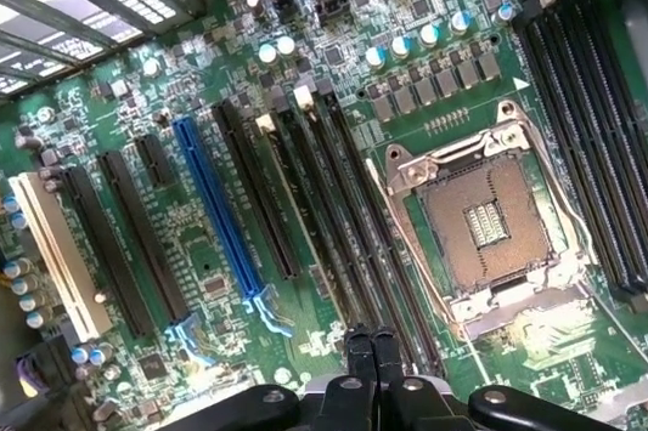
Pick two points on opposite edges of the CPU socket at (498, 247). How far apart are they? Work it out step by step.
Actual size ≈ 8.4 cm
Edge pixels: (457, 142), (523, 309)
Size in pixels = √((523 − 457)² + (309 − 142)²) = 180 px
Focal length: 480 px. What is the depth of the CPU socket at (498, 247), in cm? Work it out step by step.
Distance = focal length × actual size / size in pixels = 480 × 8.4 / 180 = 22.4 cm
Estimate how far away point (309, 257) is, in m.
0.235
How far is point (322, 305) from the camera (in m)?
0.237
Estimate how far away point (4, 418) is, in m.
0.180
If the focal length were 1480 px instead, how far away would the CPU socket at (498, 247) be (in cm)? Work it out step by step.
Distance = focal length × actual size / size in pixels = 1480 × 8.4 / 180 = 69.1 cm
